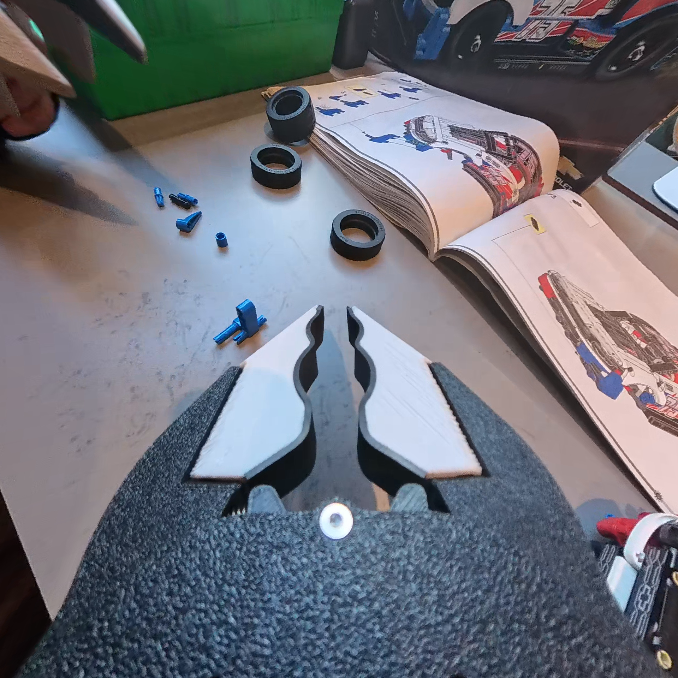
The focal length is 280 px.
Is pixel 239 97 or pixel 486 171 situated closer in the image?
pixel 486 171

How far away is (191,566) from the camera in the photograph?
0.046 metres

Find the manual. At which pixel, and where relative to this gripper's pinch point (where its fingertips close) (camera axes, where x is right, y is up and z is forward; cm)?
(440,158), offset (8.6, 13.9, 8.8)

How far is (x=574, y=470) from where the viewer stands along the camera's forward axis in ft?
0.574

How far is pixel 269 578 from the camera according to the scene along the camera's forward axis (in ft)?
0.146

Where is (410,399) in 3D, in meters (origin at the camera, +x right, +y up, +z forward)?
(0.021, -0.018, 0.083)

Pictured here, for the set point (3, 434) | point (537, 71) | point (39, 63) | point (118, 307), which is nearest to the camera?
point (39, 63)

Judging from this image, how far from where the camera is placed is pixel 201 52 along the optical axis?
255 millimetres

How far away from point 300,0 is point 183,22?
0.402ft

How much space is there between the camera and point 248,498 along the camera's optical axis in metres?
0.062

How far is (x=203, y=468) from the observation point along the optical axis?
6.4 centimetres

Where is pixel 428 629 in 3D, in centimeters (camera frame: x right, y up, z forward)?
(1.3, -4.1, 4.0)

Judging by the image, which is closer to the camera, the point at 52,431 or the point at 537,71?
the point at 52,431

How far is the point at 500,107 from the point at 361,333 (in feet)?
1.216

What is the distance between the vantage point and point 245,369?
9.4 centimetres

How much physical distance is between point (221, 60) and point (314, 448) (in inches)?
14.37

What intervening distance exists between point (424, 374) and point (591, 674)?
0.211ft

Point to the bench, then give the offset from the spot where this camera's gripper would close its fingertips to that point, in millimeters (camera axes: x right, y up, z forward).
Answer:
[91,330], offset (-145, -9, 14)

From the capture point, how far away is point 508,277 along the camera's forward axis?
20.2 cm
